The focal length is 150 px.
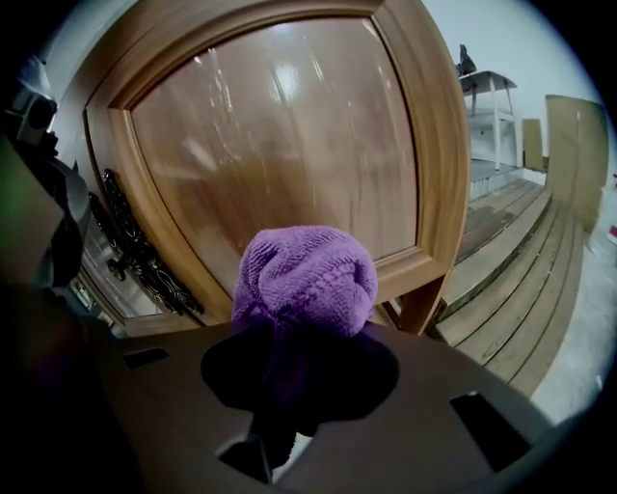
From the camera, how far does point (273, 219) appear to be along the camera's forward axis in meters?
0.094

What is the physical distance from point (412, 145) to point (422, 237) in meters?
0.075

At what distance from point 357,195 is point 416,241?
7.3 cm

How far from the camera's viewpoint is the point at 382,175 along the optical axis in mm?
85

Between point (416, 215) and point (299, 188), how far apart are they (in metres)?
0.095

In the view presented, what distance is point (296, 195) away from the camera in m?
0.089

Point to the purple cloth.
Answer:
(307,281)

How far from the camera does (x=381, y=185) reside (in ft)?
0.291

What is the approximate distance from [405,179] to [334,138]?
0.058 metres

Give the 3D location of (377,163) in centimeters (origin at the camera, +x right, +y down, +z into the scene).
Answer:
(4.6, -5.1, 8.2)

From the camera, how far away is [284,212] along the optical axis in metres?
0.093

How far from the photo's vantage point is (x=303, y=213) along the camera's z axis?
3.71 inches

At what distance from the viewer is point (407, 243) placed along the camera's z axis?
0.110 meters

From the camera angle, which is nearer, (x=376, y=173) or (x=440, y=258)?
(x=376, y=173)

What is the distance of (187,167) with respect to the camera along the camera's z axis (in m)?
0.072

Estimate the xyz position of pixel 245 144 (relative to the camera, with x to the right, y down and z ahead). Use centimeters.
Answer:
(-3.5, -5.7, 7.2)

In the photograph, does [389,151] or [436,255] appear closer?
[389,151]

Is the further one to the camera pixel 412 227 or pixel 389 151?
pixel 412 227

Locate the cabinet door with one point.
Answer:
(281, 134)
